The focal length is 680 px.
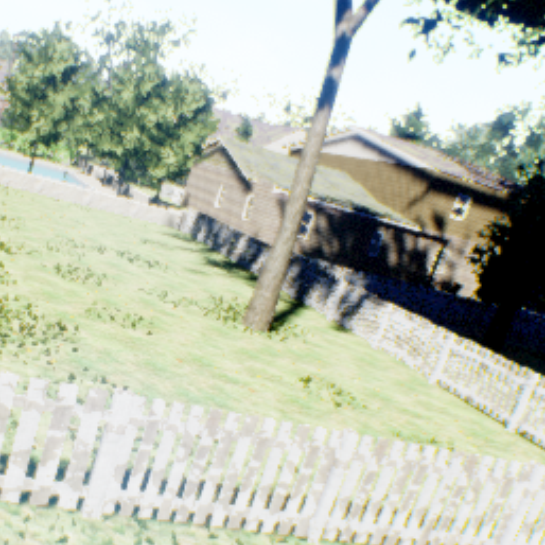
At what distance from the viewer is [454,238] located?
4686 cm

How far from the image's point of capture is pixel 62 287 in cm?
1486

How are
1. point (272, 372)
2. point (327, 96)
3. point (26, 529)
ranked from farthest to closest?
point (327, 96)
point (272, 372)
point (26, 529)

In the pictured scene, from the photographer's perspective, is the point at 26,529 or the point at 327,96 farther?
the point at 327,96

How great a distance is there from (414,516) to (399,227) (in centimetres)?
3413

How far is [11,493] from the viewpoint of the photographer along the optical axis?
18.9 ft

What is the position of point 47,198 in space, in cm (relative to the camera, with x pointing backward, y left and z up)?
(-3163, 1090, 361)

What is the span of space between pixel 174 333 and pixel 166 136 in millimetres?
23659

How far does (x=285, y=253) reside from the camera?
1682 cm

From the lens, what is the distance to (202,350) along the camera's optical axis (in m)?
13.5

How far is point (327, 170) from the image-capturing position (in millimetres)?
51989

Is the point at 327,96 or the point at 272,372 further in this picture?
the point at 327,96

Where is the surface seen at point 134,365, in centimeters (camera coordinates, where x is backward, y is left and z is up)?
(-1109, 233, -157)

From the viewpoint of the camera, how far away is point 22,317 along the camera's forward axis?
11634 millimetres

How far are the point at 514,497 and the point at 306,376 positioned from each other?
625cm

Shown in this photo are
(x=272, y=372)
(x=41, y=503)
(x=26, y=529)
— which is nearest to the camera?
(x=26, y=529)

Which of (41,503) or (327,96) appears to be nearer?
(41,503)

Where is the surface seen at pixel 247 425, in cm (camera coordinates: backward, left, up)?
(-661, 28, -149)

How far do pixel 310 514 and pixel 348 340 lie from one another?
12.6 metres

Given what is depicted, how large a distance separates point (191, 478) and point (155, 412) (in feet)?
2.75

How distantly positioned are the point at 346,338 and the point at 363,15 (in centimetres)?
830

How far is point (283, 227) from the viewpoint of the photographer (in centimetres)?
1679

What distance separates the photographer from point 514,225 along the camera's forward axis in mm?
23597
